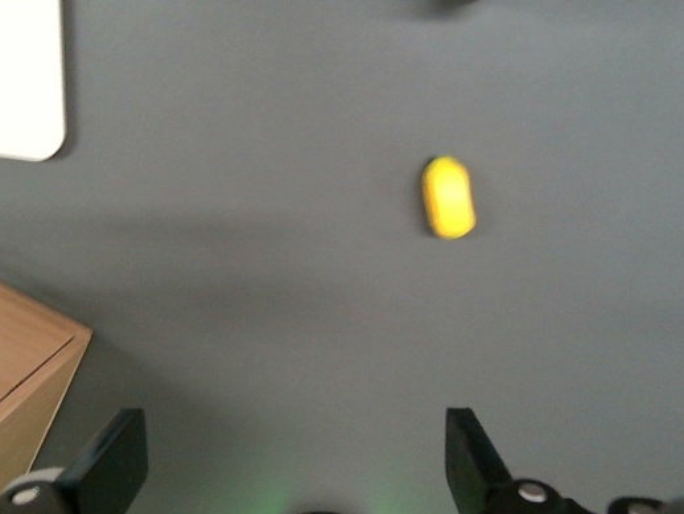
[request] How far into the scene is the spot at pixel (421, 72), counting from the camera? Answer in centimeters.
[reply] 51 centimeters.
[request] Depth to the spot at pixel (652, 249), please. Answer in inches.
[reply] 22 inches.
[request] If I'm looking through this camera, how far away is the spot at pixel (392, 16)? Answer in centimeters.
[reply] 49 centimeters.
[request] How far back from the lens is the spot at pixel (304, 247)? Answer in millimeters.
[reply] 570 millimeters.
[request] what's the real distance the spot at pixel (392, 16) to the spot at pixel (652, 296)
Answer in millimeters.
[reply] 423 millimeters.
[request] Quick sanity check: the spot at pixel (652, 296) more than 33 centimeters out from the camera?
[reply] Yes.
